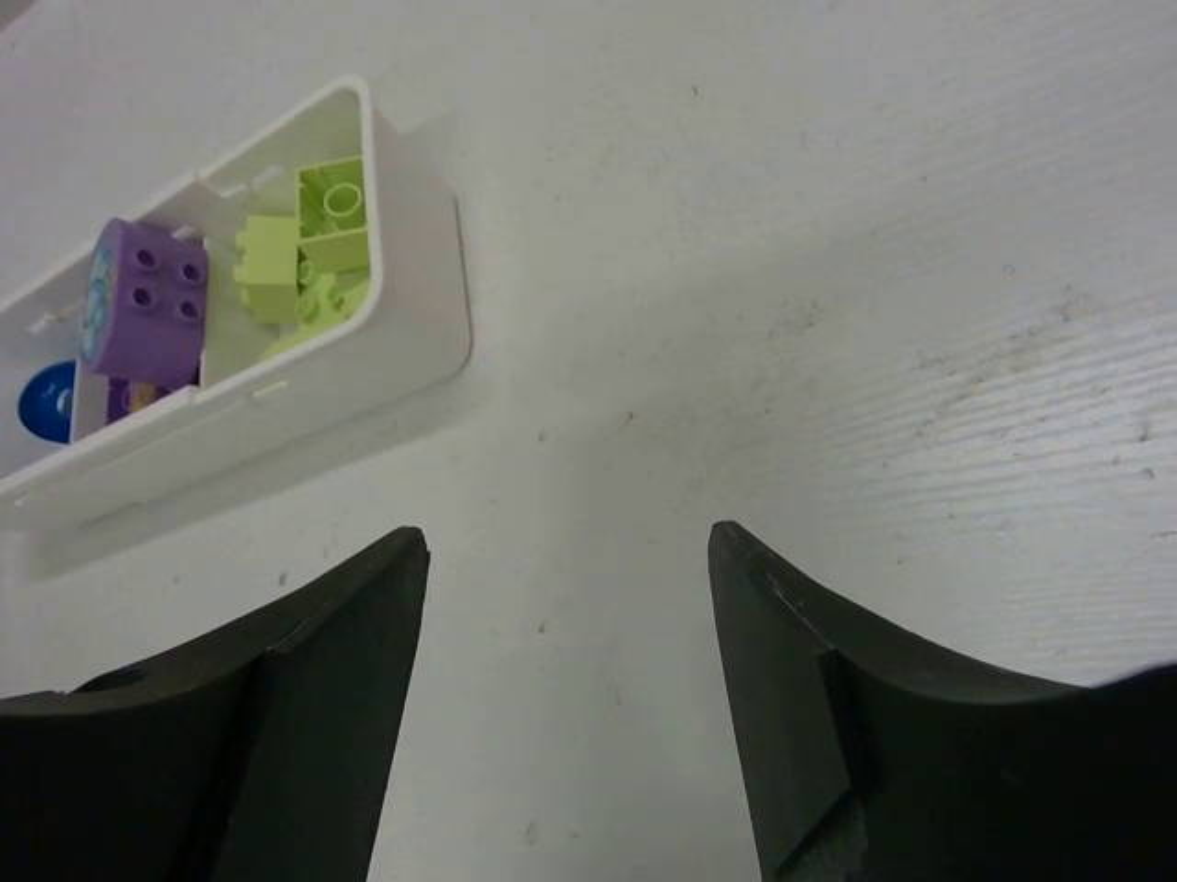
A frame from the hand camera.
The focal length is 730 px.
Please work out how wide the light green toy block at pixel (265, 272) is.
23 millimeters.
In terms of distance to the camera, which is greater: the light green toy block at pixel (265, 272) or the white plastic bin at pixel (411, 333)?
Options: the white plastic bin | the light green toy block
the light green toy block
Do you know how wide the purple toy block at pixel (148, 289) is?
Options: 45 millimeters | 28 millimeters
45 millimeters
